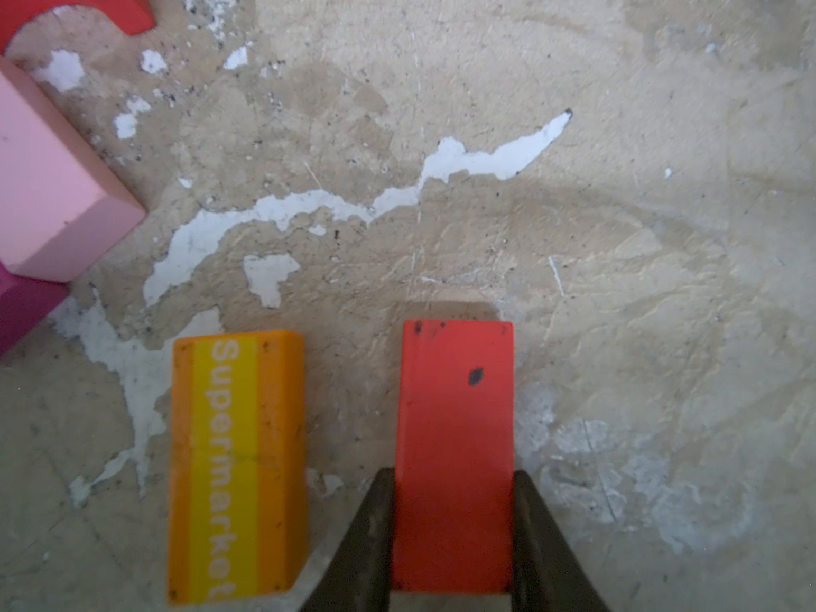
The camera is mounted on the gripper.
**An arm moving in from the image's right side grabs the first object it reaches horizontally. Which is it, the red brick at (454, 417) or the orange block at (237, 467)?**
the red brick

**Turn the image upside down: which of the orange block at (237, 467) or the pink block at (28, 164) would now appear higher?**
the orange block

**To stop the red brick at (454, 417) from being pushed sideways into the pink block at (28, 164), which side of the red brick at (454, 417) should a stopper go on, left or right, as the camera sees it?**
left

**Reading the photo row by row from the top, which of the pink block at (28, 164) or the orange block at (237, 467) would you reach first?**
the pink block

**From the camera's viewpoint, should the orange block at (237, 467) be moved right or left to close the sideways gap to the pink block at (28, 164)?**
left

